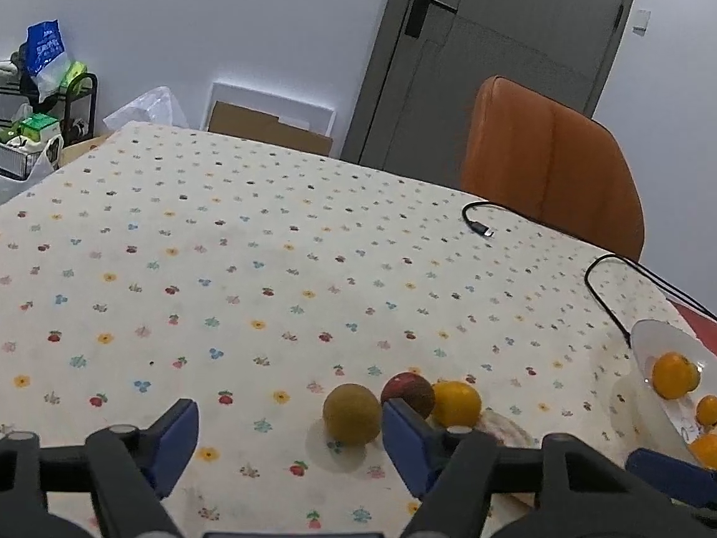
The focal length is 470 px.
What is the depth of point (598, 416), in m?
0.252
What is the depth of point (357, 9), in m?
1.385
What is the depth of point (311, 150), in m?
1.630
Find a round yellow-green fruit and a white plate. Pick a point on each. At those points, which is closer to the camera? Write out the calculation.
Round yellow-green fruit: pixel (351, 409), depth ≈ 19.2 cm
White plate: pixel (653, 339), depth ≈ 29.9 cm
Compare the depths: 19.2 < 29.9
Answer: round yellow-green fruit
